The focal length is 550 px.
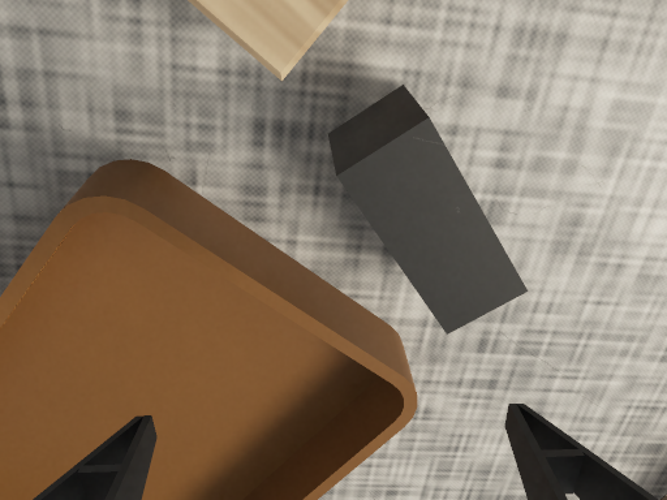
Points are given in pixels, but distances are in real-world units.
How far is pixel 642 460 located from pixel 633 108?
0.558 feet

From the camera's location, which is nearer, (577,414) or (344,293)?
(344,293)

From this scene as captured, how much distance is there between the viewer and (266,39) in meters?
0.112

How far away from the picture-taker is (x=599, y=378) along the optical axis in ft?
0.746

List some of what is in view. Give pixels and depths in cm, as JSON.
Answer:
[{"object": "block", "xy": [424, 210], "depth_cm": 14.5}, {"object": "tray", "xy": [188, 352], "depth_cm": 20.2}]

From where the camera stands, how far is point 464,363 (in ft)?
0.717

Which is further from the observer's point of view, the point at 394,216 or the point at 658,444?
the point at 658,444

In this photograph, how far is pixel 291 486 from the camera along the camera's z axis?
0.721ft

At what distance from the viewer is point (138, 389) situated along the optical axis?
20.9 cm

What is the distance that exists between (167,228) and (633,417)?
0.212 metres

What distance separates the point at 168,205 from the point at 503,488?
20.3cm

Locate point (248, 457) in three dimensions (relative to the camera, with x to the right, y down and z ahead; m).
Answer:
(-0.036, 0.087, 0.231)

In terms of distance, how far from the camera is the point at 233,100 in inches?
6.40

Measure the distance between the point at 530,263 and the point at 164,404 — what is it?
14.7 centimetres

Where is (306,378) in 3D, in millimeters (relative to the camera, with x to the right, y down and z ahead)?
(-10, 49, 212)

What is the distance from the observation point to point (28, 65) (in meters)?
0.154

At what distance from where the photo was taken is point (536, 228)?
19.1 centimetres

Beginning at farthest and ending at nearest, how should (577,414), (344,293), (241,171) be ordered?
1. (577,414)
2. (344,293)
3. (241,171)
